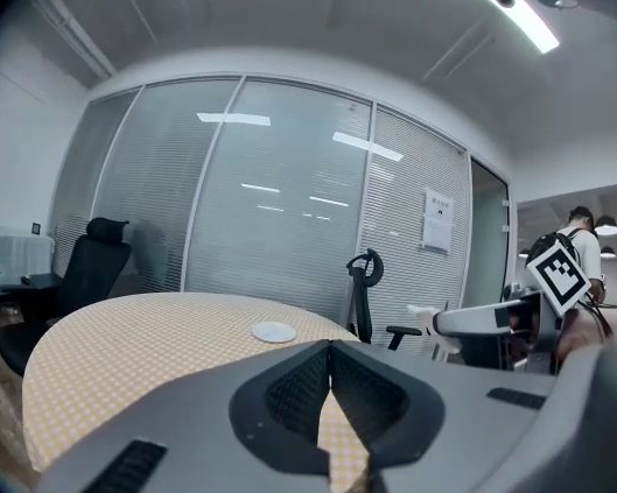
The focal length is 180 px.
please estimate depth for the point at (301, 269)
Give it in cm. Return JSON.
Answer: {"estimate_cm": 110}
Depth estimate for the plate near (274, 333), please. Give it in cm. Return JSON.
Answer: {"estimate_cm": 55}
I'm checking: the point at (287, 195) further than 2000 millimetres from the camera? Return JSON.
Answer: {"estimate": false}
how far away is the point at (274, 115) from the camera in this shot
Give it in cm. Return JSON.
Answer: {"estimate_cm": 112}
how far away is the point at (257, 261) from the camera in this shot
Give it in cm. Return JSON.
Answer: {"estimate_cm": 107}
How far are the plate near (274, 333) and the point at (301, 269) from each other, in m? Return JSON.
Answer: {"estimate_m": 0.57}
